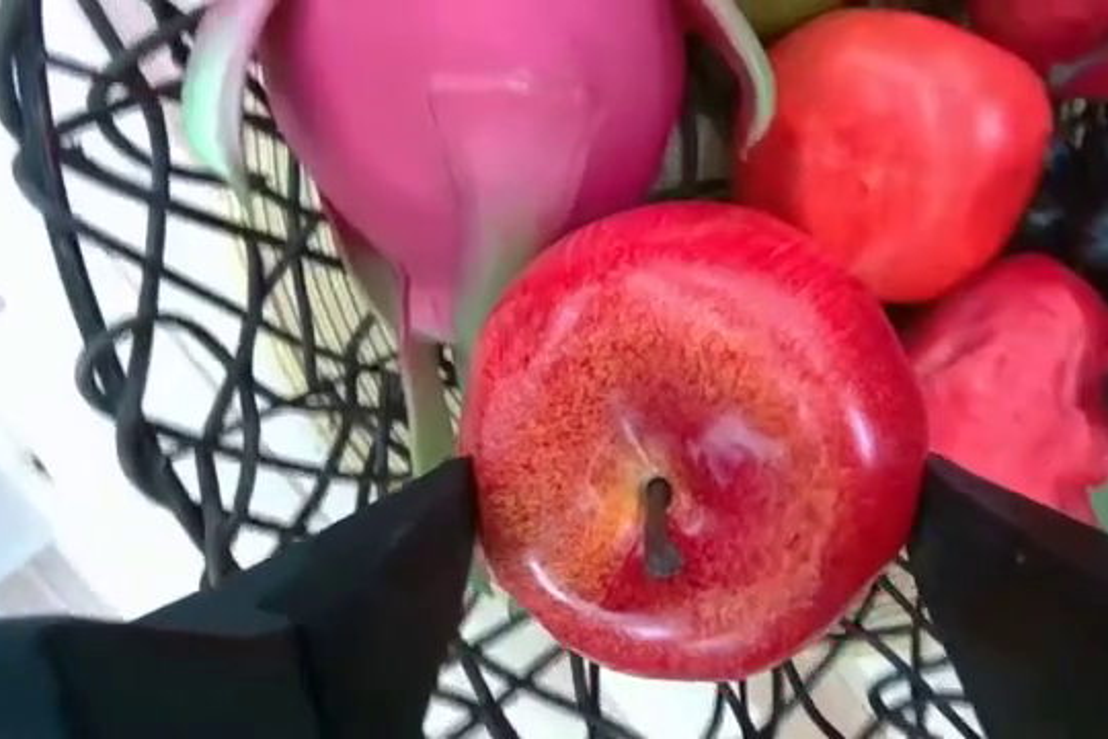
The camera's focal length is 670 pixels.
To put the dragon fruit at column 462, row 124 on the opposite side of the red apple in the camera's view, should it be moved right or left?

right

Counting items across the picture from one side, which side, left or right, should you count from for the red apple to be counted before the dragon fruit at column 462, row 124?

right

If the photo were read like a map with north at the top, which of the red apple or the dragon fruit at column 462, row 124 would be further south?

the red apple

